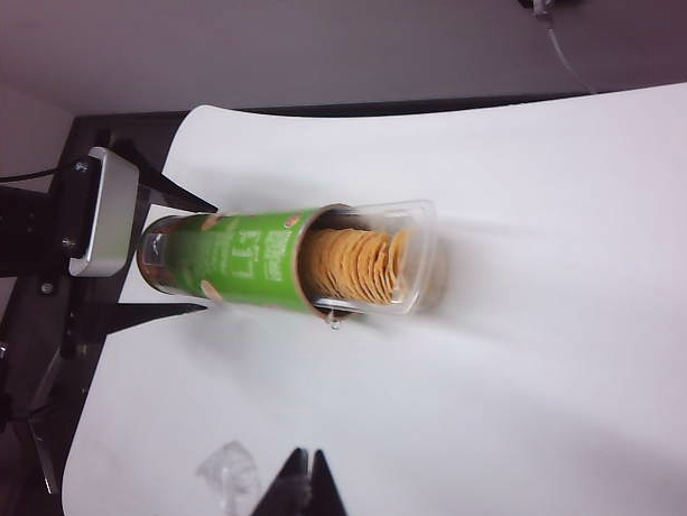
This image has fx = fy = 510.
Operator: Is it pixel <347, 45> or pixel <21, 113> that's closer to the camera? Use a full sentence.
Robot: Checking pixel <347, 45> against pixel <21, 113>, the one with less depth is pixel <347, 45>.
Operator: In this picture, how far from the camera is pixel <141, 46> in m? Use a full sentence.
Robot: From the lens, pixel <141, 46> is about 1.42 metres away.
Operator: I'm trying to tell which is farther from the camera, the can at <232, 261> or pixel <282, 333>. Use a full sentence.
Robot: In this photo, of the can at <232, 261> and pixel <282, 333>, the more distant one is pixel <282, 333>.
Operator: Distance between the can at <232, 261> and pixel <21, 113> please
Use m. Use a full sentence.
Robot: The can at <232, 261> and pixel <21, 113> are 2.91 metres apart.
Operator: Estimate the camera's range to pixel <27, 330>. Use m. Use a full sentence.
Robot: The estimated depth of pixel <27, 330> from the camera is 2.53 metres.
